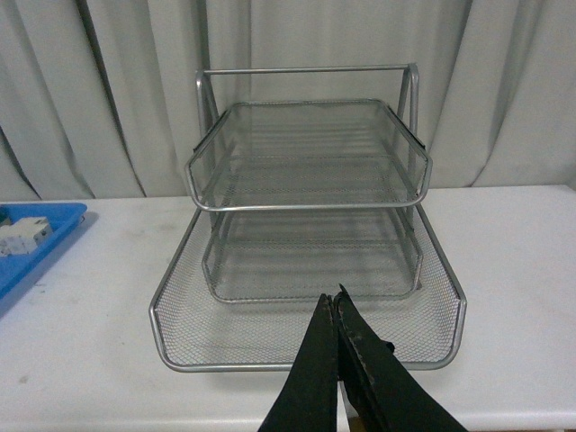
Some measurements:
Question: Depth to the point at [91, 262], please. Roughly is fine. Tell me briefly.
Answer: Roughly 23 inches.

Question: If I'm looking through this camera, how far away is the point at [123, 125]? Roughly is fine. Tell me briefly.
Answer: The depth is 26 inches.

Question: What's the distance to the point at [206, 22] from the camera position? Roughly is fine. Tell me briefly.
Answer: Approximately 23 inches.

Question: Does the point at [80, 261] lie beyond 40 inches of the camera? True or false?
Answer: False.

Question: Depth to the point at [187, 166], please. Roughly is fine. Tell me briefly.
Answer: Somewhere near 15 inches.

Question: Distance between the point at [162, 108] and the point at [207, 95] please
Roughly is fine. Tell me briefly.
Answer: About 4 inches apart.

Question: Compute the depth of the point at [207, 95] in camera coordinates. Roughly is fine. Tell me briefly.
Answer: Close to 23 inches.

